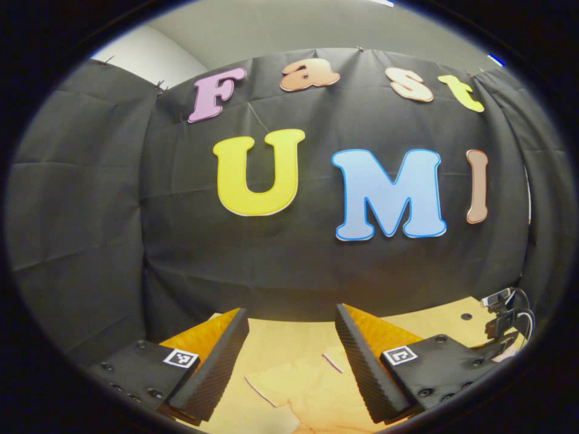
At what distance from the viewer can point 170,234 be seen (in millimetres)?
713

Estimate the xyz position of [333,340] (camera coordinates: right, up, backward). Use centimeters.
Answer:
(14.8, -47.5, -51.8)

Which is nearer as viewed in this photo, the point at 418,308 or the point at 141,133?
the point at 418,308

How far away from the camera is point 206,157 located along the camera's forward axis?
70.3cm

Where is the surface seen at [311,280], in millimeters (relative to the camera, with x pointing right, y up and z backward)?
(75, -245, -619)

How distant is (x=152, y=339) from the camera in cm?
66.9

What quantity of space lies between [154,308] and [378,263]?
1.11 meters

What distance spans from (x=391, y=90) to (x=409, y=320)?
3.419 feet

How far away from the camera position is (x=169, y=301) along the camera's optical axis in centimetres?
72.3

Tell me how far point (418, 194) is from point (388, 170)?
13.9 cm

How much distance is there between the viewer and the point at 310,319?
63.1 centimetres

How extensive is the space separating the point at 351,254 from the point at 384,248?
11.9cm

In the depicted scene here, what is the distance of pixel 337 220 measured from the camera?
604 millimetres

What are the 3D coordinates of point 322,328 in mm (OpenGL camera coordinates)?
(123, -468, -594)

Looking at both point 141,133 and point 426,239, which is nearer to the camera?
point 426,239

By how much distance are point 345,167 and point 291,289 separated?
0.50 meters

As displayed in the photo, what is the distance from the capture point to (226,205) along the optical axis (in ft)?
2.17

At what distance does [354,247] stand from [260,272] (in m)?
0.34

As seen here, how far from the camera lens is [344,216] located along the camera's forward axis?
0.59 meters

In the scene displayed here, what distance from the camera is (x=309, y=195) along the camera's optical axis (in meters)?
0.62

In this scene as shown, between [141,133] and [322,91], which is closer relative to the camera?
[322,91]
